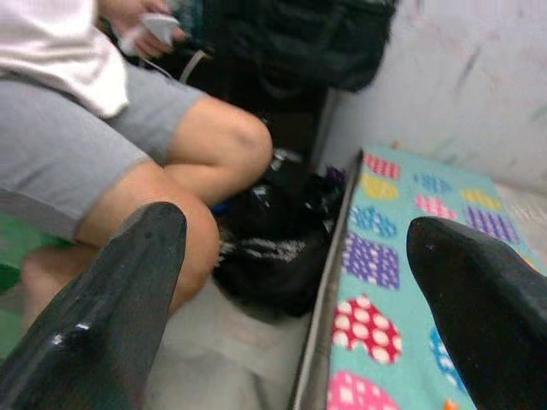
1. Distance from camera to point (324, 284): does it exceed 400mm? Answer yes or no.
yes
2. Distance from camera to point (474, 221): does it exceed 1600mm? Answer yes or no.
no
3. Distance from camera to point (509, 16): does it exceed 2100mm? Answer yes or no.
no
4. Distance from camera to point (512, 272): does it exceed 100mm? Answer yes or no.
no
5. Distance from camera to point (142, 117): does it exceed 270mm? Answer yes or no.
yes
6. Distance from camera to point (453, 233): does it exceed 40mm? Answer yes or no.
yes
